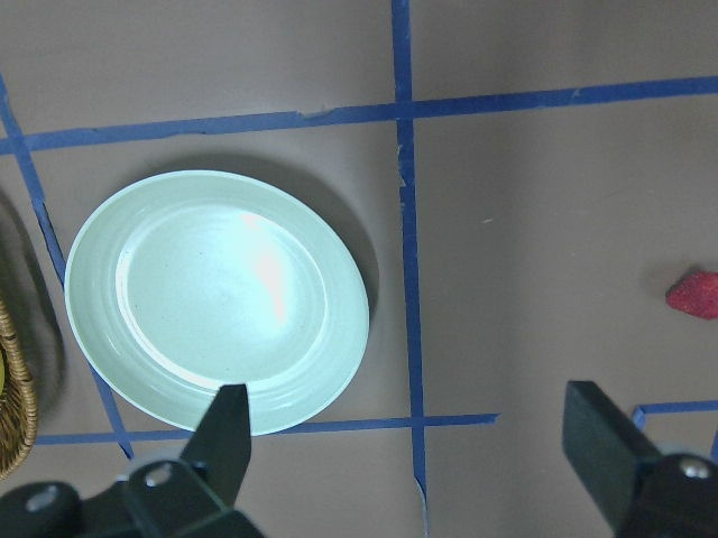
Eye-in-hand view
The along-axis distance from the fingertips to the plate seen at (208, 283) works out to 19.2 cm.
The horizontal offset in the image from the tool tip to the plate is 12.3 cm left.
